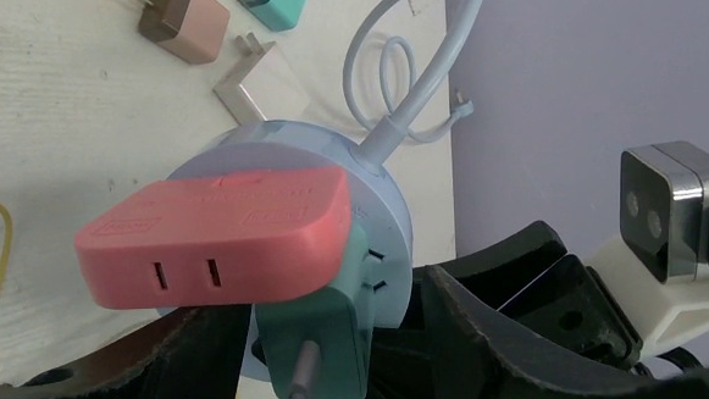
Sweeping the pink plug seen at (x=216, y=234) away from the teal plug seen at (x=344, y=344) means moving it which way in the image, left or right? left
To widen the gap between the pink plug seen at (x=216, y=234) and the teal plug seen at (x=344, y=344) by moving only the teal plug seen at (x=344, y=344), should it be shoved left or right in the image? right
